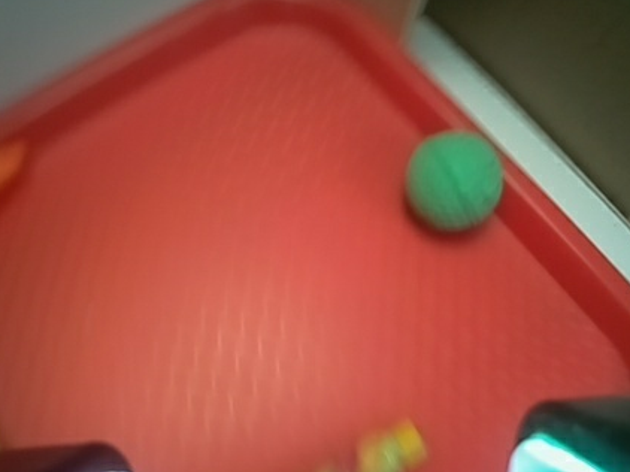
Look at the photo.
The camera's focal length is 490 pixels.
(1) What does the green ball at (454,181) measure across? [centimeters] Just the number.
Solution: 4
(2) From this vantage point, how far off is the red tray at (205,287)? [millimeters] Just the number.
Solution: 219
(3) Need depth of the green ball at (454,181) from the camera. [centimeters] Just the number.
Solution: 21
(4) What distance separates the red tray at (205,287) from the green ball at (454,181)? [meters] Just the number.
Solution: 0.12
